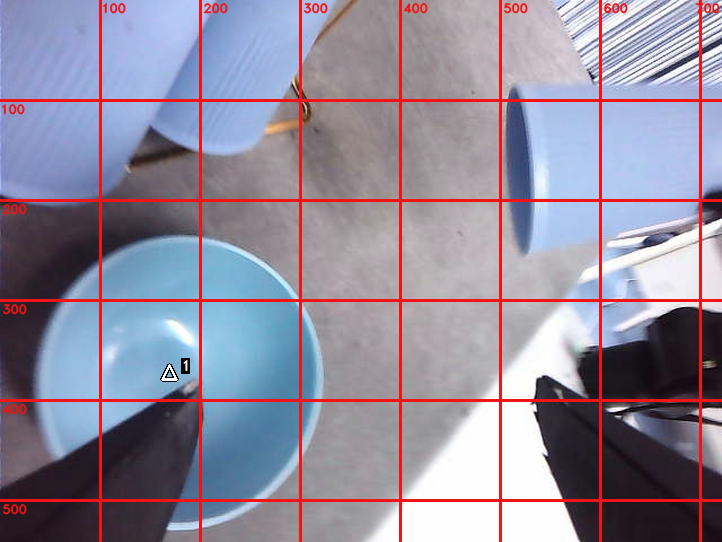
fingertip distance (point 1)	167 millimetres
